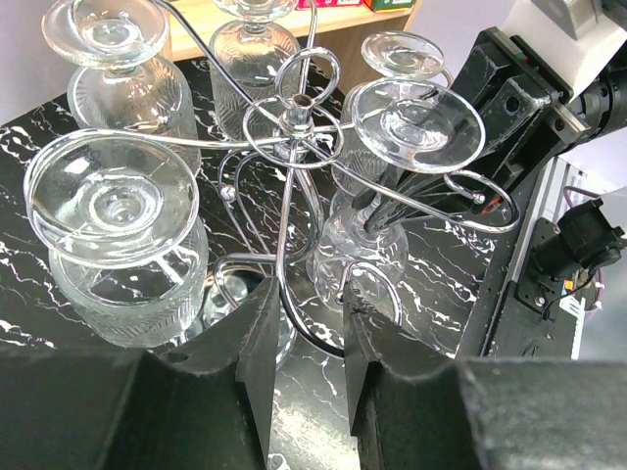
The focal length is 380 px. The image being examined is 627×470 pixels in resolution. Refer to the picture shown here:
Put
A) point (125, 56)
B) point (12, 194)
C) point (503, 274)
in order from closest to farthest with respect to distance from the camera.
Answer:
1. point (125, 56)
2. point (12, 194)
3. point (503, 274)

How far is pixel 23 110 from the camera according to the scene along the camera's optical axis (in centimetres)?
54.5

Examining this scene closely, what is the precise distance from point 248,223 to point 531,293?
0.457m

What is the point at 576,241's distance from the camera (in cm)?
55.9

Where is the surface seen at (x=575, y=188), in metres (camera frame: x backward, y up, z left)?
(-0.774, 0.103, -0.533)

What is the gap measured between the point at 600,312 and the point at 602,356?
3.15 inches

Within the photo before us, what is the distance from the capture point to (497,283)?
2.011 ft

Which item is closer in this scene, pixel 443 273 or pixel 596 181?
pixel 443 273

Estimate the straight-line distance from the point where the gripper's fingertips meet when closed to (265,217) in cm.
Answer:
42.3

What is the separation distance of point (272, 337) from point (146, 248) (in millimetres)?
67

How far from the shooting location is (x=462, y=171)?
0.232m

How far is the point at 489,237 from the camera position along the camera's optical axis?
657 mm

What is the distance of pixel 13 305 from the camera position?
16.59 inches

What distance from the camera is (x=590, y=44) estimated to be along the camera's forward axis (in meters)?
0.179

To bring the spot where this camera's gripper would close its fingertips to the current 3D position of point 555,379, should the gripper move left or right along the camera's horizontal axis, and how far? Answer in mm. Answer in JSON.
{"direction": "right", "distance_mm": 23}

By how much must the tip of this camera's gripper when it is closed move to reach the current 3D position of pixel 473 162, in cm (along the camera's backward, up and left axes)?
(-8.3, 6.6, -9.9)

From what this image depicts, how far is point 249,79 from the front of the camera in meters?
0.267

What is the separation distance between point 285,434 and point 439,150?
0.365 metres

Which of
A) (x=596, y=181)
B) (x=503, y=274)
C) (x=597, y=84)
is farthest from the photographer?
(x=596, y=181)

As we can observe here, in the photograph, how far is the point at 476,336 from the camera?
1.816ft

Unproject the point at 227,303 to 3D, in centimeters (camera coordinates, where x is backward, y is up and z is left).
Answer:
(-46.2, -7.8, 10.5)

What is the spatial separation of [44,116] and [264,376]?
2.098 ft

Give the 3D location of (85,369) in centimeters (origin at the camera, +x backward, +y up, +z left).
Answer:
(-3.3, -1.1, 2.0)

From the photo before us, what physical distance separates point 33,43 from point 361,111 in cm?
53.5

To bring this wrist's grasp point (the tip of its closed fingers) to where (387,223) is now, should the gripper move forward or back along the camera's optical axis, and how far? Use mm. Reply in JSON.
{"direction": "forward", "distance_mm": 112}

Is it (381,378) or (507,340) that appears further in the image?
(507,340)
